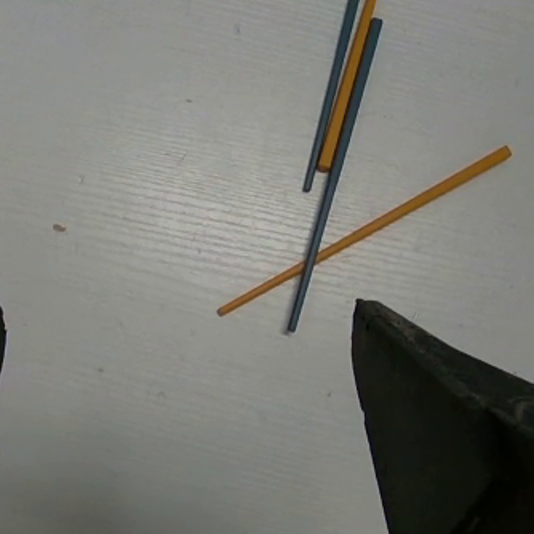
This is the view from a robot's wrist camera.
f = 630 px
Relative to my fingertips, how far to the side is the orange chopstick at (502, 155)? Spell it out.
Eighteen centimetres to the right.

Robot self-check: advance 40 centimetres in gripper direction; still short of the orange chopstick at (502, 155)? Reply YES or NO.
NO.

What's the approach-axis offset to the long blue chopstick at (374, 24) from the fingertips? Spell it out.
Twenty-four centimetres.

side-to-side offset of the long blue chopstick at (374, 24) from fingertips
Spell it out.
Eleven centimetres to the right.

